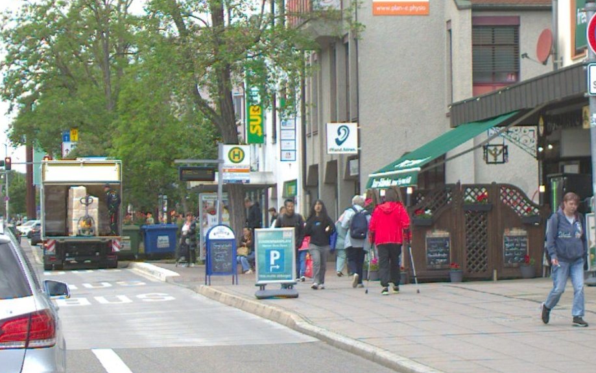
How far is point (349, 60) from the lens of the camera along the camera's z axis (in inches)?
2586

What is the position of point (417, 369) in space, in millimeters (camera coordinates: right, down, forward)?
(1187, 1803, 22082)

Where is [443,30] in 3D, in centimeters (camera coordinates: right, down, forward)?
(386, -409, 5931)

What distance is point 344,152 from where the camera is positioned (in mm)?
66922

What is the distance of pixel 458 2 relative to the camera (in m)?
59.4

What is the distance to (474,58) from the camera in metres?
58.6

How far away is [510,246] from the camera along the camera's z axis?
1690 inches

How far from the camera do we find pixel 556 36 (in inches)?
2287

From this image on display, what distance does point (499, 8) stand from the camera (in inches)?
2282

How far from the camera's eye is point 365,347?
83.2 ft

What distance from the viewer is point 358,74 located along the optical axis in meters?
63.0

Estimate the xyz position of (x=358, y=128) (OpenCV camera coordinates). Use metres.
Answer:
(1.61, -1.52, 59.03)
